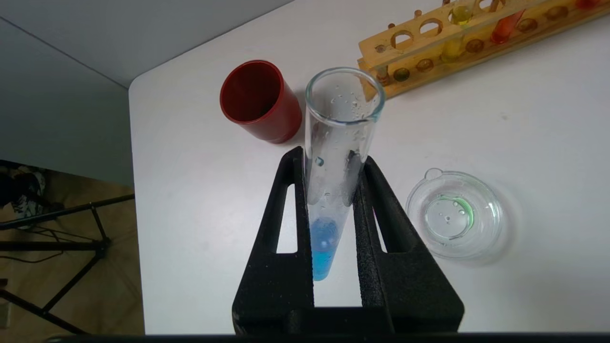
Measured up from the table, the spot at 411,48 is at 9 centimeters.
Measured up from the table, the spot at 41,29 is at 15 centimeters.
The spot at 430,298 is 30 centimeters above the table.
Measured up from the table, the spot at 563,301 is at 0 centimeters.
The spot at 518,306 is 0 centimeters above the table.
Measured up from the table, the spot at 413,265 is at 29 centimeters.
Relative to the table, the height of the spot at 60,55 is 10 centimeters.
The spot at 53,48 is 12 centimeters above the table.
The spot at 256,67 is 8 centimeters above the table.
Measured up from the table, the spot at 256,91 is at 5 centimeters.
